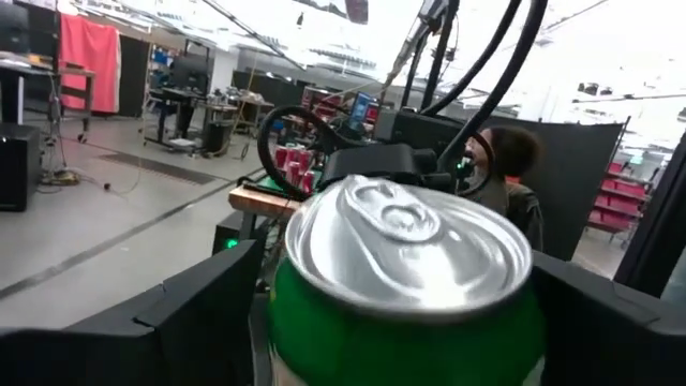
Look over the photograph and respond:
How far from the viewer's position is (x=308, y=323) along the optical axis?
0.240 feet

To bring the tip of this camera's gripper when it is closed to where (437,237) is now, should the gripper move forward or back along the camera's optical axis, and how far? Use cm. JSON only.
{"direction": "back", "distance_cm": 3.1}

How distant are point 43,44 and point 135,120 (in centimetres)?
212.6

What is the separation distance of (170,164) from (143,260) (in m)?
2.56

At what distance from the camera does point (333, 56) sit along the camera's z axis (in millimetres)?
5184

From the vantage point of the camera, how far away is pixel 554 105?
14.372 ft

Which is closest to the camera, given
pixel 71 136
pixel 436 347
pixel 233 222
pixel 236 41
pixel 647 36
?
pixel 436 347

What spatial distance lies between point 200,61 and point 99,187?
2.64 metres

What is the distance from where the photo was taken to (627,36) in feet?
12.71

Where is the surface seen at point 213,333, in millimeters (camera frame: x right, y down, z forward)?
(-30, 31, 78)

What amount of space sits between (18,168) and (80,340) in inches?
136.92

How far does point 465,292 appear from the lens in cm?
6.9

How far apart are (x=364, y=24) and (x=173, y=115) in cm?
323.2

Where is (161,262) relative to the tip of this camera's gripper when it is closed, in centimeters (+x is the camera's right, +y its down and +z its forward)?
(-128.7, 44.1, 228.8)

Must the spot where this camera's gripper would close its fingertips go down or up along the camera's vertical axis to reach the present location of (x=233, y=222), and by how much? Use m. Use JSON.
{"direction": "down", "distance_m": 0.141}

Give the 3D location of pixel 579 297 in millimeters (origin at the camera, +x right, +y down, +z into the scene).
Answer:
(48, 21, 71)

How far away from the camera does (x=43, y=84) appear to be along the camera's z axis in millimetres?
3480

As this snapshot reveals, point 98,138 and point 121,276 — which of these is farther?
point 98,138

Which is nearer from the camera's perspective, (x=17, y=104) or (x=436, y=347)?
(x=436, y=347)

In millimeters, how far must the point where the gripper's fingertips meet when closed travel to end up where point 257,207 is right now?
1491

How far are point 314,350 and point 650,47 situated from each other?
5.35 m

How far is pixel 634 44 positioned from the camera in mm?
3885

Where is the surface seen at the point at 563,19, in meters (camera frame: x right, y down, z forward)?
(2.534, -2.045, 3.990)

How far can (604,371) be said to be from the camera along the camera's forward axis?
0.216 ft

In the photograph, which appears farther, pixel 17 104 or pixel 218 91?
pixel 218 91

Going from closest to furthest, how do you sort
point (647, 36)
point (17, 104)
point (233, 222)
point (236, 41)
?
point (233, 222) → point (17, 104) → point (647, 36) → point (236, 41)

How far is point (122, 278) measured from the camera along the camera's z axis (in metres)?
2.13
